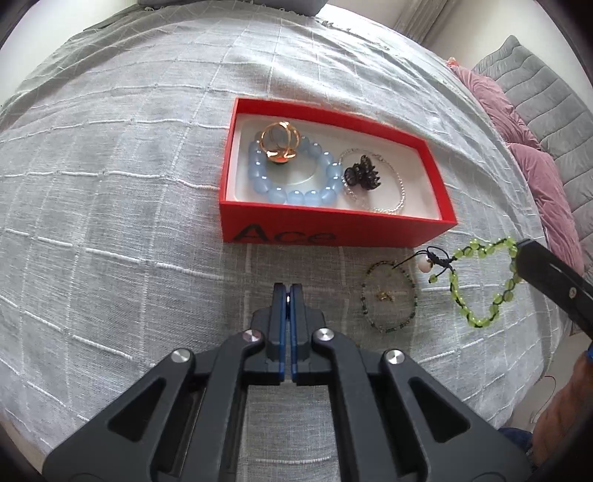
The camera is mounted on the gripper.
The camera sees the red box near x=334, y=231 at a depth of 15.0 centimetres.
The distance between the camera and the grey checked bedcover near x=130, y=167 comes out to 16.0 centimetres.
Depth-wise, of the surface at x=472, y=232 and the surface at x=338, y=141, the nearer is the surface at x=338, y=141.
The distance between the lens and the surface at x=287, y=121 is 16.2 centimetres.
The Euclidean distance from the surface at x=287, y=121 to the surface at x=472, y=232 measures 28.3 centimetres.
